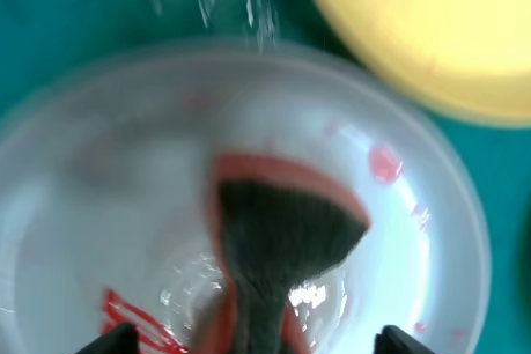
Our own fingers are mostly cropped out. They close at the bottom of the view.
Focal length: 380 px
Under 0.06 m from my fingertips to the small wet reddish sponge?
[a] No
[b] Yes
[b] Yes
